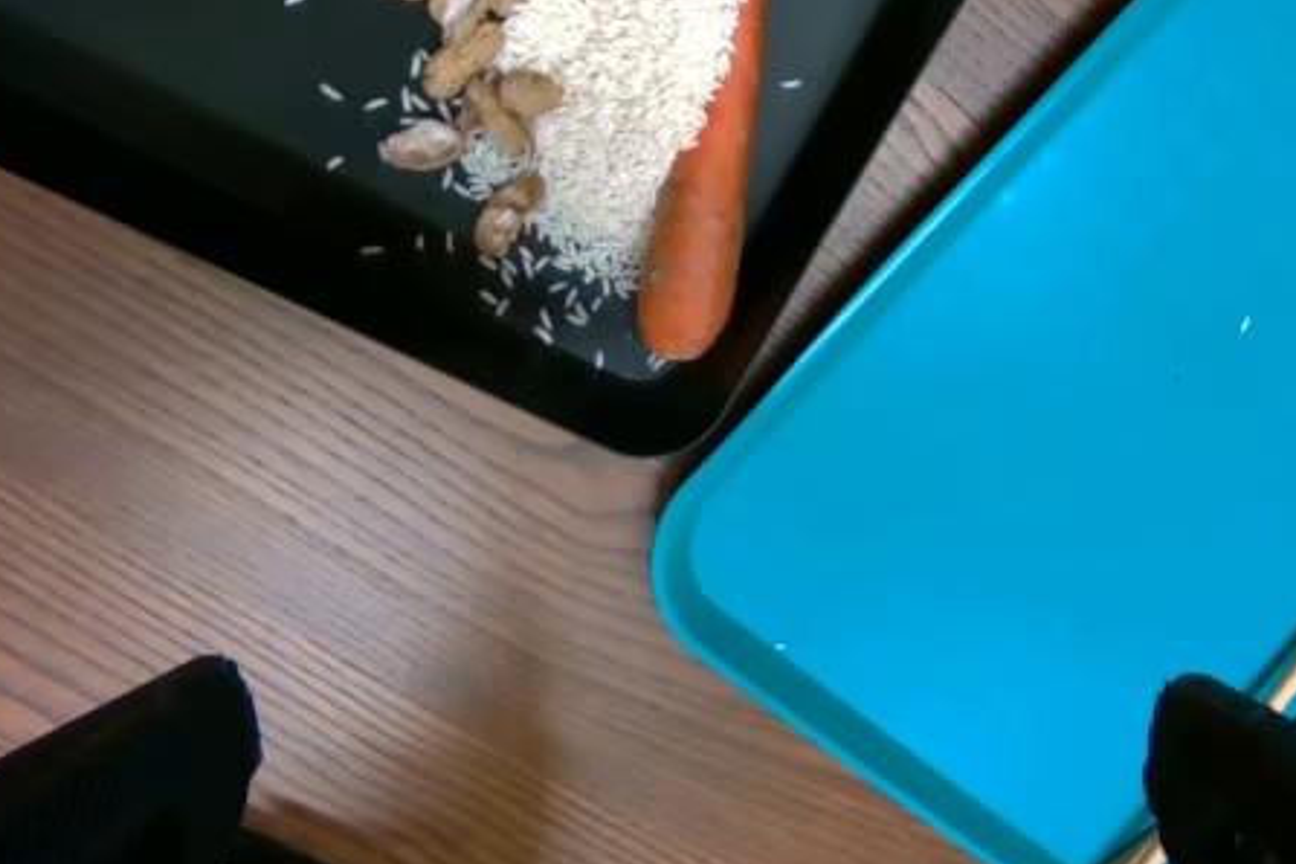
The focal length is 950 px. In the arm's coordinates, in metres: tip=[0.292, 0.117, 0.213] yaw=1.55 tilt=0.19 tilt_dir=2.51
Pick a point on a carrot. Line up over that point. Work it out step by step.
Carrot: pixel (691, 256)
Spot straight below the gripper: (628, 282)
Error right in the picture ~ 0.018 m
Error up in the picture ~ 0.012 m
Picture right, in the arm's axes = (cos(yaw), sin(yaw)) = (cos(1.55), sin(1.55)) = (0.021, 1.000)
Picture up, in the arm's axes = (-sin(yaw), cos(yaw)) = (-1.000, 0.021)
Move = error right * picture right + error up * picture up = 0.018 * (0.021, 1.000) + 0.012 * (-1.000, 0.021) = (-0.012, 0.018) m
New position = tip + move = (0.292, 0.117) + (-0.012, 0.018) = (0.280, 0.135) m
Distance to move = sqrt((-0.012)**2 + 0.018**2) = 0.022 m
Already lined up (within 0.02 m)? 0.022 >= 0.02, so no
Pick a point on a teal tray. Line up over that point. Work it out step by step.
Teal tray: pixel (1259, 291)
Spot straight below the gripper: (628, 282)
Error right in the picture ~ 0.217 m
Error up in the picture ~ -0.004 m
Picture right, in the arm's axes = (cos(yaw), sin(yaw)) = (cos(1.55), sin(1.55)) = (0.021, 1.000)
Picture up, in the arm's axes = (-sin(yaw), cos(yaw)) = (-1.000, 0.021)
Move = error right * picture right + error up * picture up = 0.217 * (0.021, 1.000) + (-0.004) * (-1.000, 0.021) = (0.009, 0.217) m
New position = tip + move = (0.292, 0.117) + (0.009, 0.217) = (0.301, 0.334) m
Distance to move = sqrt(0.009**2 + 0.217**2) = 0.217 m
Already lined up (within 0.02 m)? 0.217 >= 0.02, so no
